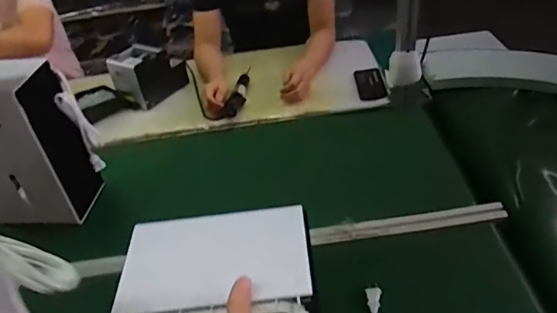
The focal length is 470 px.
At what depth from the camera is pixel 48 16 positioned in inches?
60.03

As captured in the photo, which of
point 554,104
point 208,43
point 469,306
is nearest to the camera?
point 469,306

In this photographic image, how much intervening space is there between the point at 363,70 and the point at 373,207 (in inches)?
20.32

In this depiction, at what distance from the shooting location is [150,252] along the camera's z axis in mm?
521

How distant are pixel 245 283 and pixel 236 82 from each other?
1.042 m

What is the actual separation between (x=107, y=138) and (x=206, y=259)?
85.8 cm

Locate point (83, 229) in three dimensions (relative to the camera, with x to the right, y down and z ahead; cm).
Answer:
(-45.9, 17.2, 111.6)

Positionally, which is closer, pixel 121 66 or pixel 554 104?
pixel 554 104

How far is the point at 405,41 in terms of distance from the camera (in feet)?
3.891

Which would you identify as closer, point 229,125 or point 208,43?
point 229,125

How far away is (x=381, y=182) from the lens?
106.3cm

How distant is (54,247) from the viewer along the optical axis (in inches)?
43.63

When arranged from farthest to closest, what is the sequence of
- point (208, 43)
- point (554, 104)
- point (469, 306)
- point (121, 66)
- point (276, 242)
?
point (208, 43)
point (121, 66)
point (554, 104)
point (469, 306)
point (276, 242)

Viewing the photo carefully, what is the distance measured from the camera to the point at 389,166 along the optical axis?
1.075 metres

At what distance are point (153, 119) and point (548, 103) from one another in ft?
3.527

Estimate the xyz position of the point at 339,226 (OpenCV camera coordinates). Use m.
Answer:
(0.122, 0.141, 0.953)

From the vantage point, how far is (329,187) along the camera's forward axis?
109.6 cm

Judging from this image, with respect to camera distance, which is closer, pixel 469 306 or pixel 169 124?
pixel 469 306

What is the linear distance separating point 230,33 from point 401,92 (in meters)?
0.868

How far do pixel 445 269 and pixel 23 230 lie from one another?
0.937 m

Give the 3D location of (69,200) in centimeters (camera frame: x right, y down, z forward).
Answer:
(-45.8, 9.6, 104.0)

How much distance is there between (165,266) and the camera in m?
0.513

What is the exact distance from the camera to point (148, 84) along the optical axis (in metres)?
1.398
